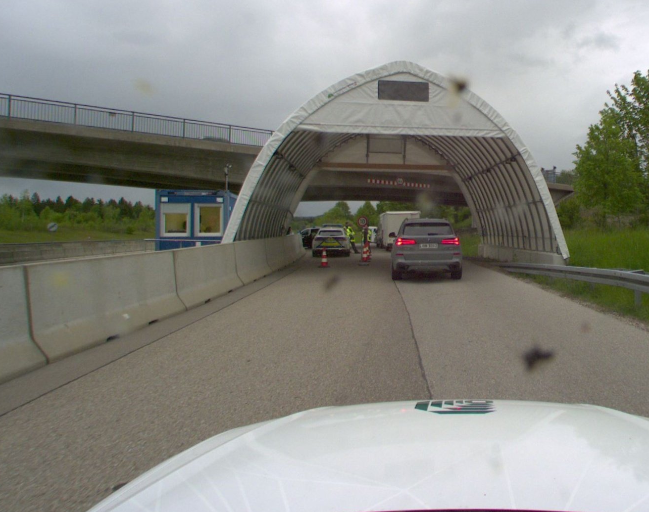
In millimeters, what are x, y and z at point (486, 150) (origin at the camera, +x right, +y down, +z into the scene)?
(6431, -4107, 17945)

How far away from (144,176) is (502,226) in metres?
25.4

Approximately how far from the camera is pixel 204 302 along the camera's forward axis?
10974 mm

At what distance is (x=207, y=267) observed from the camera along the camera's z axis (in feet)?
38.1

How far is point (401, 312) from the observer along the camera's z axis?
846 cm

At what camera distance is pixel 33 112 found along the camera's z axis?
2783cm

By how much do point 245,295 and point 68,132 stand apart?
20.9 metres

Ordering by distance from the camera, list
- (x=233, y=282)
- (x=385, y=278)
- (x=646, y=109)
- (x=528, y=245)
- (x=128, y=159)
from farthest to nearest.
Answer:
(x=128, y=159), (x=646, y=109), (x=528, y=245), (x=385, y=278), (x=233, y=282)

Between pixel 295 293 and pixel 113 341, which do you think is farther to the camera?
pixel 295 293

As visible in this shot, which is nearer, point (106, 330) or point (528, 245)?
point (106, 330)

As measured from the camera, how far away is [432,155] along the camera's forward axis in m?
24.5

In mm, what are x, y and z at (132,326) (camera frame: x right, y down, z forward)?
(-2719, 1007, 8337)

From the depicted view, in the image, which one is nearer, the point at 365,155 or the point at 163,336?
the point at 163,336

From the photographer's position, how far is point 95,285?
25.5 feet

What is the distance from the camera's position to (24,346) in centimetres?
648

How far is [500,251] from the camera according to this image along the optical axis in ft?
67.1

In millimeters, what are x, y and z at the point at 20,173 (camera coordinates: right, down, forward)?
(-19654, -5731, 38543)

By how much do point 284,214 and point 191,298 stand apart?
46.4ft

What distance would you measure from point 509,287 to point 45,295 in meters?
8.79

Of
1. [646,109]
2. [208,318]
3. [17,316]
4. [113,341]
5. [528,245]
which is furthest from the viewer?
[646,109]

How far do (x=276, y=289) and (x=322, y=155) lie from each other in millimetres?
12870

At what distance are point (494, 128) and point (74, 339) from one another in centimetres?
1232

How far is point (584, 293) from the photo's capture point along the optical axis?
956 cm
